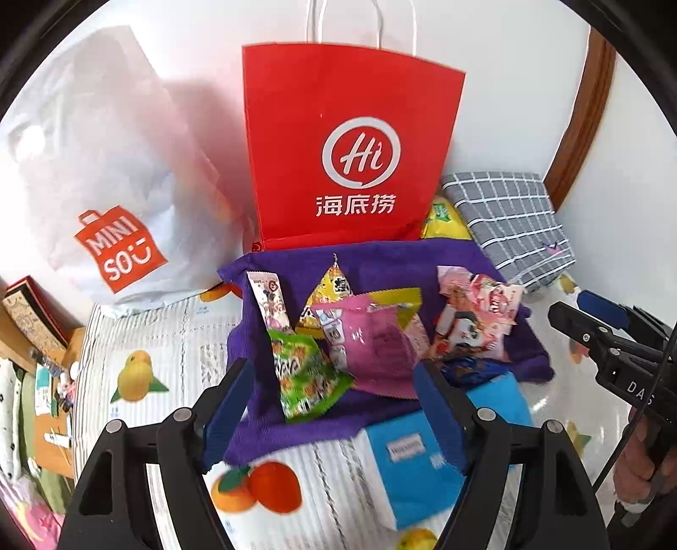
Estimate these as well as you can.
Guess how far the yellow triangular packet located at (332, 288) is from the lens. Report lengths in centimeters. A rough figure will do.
26 centimeters.
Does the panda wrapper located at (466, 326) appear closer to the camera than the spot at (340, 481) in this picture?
No.
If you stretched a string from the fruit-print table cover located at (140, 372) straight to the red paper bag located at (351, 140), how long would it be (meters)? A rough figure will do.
0.34 meters.
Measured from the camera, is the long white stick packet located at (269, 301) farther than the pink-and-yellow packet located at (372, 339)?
Yes.
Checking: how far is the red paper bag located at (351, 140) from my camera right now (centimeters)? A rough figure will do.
22 centimeters.
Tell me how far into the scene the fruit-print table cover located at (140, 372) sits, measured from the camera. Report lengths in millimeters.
225 millimeters.
